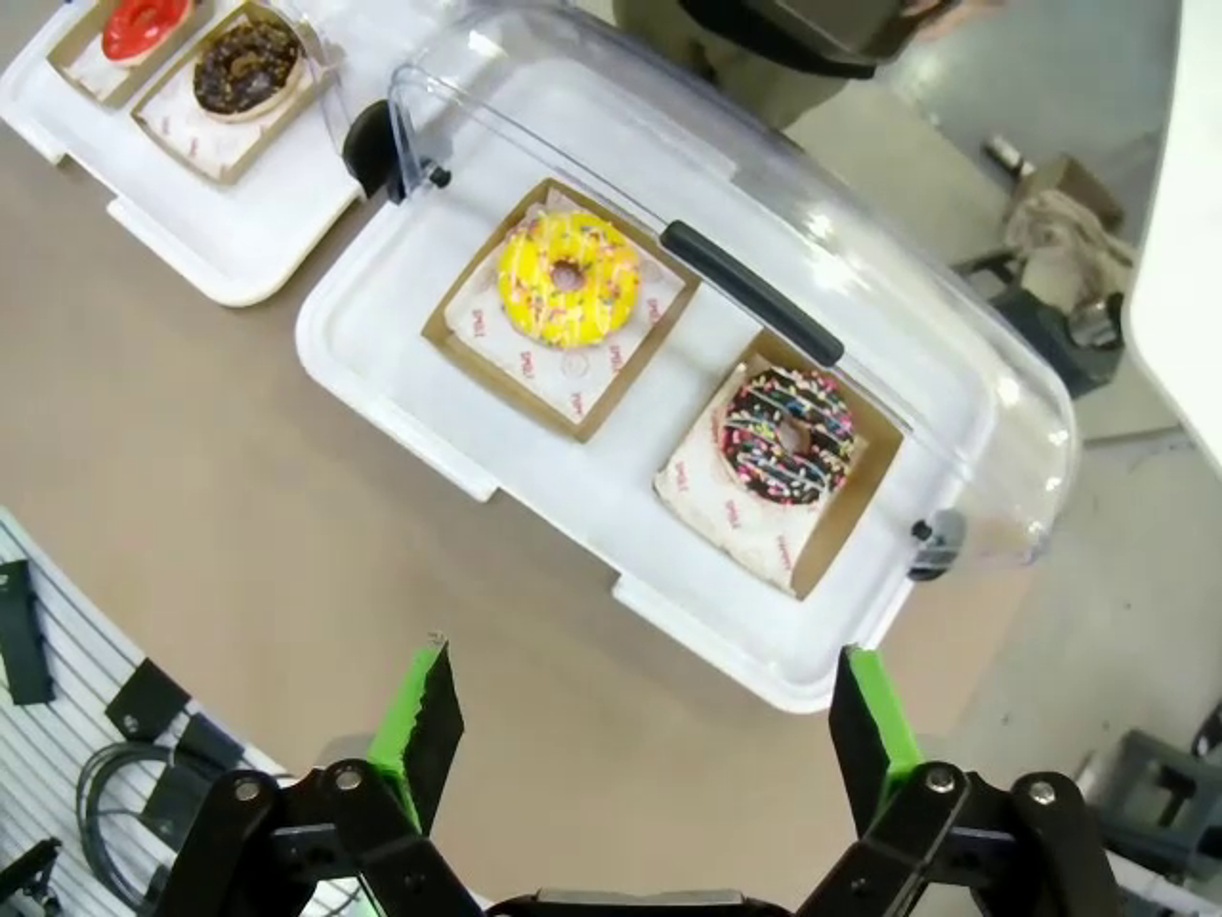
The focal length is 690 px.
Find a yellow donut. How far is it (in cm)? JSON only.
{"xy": [569, 268], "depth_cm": 45.3}
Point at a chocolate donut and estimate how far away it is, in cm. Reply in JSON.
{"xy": [787, 428], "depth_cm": 45.9}
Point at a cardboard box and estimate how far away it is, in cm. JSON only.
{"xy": [440, 333], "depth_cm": 43.1}
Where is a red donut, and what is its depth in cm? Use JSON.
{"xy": [134, 37], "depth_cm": 40.1}
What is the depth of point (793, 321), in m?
0.285
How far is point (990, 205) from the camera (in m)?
1.544
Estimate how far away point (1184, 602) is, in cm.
155.5
